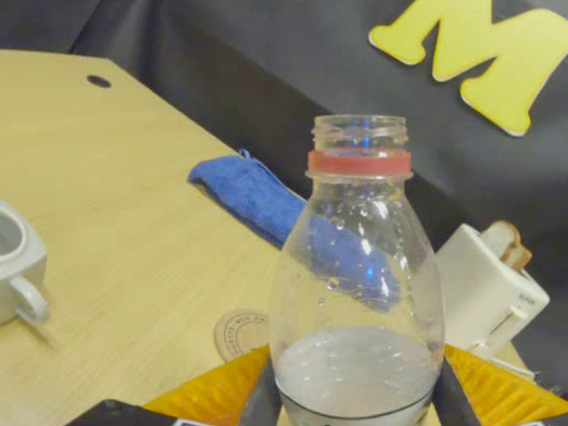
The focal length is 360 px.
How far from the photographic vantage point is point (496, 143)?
508 millimetres

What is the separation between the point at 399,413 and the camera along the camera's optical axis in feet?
0.316

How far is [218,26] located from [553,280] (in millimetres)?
938

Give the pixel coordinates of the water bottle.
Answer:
(357, 304)

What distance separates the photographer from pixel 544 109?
0.457 m

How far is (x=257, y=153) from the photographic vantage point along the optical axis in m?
0.709

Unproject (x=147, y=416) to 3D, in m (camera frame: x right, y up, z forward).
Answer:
(-0.044, -0.065, 0.077)

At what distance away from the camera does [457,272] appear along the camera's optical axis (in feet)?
1.477

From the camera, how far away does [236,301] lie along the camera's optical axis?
0.345m

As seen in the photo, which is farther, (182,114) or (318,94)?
(182,114)

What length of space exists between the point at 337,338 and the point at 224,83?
2.345ft

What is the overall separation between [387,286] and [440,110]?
558 millimetres

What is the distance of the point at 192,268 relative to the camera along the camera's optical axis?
1.196 ft

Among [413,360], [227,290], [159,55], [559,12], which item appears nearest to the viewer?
[413,360]

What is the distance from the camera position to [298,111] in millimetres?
643

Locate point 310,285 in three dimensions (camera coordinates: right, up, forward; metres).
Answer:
(0.007, -0.025, 0.103)

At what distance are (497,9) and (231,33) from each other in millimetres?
561

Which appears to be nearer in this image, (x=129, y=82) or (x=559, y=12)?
(x=559, y=12)
